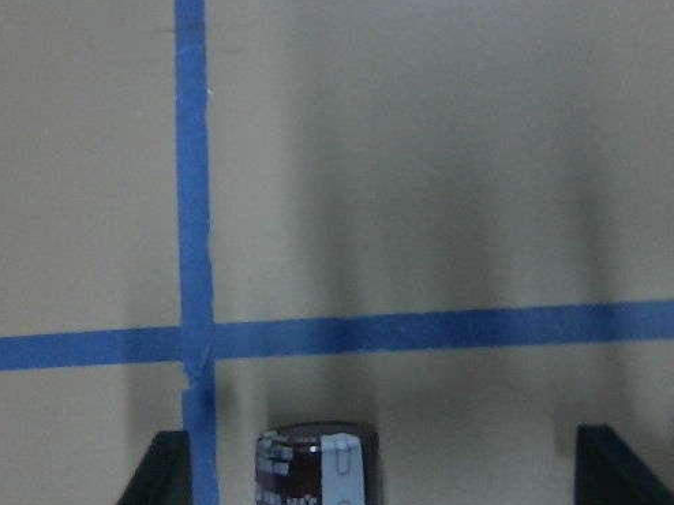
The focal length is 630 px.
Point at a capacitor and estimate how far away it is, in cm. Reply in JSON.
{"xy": [317, 467], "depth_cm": 13.8}
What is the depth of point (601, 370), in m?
0.160
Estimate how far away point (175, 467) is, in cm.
13.2
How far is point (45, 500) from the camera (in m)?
0.179
